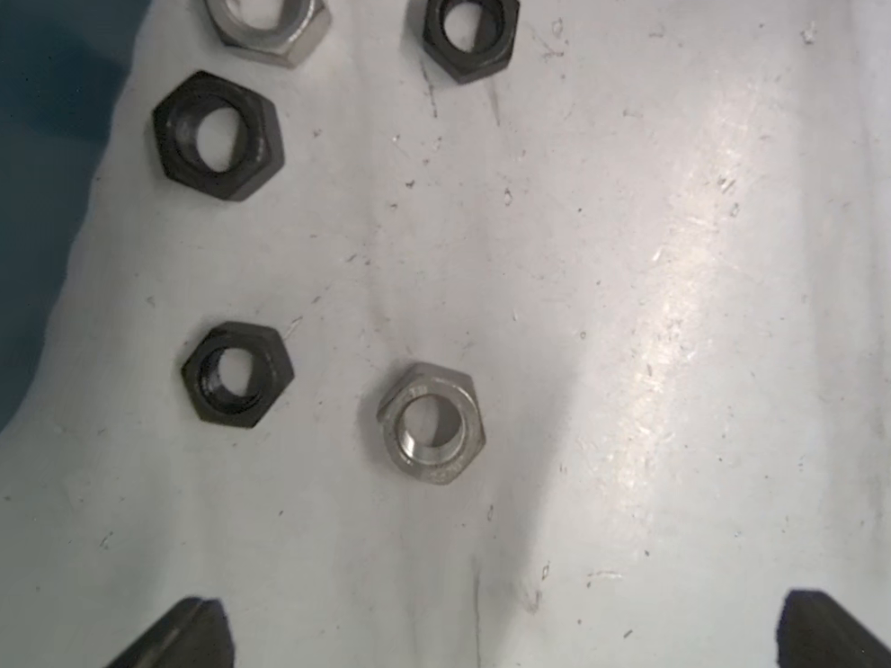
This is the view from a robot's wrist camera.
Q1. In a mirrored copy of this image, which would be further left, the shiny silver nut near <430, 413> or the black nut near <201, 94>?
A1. The shiny silver nut

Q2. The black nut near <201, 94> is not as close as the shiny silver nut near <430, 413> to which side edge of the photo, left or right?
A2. Right

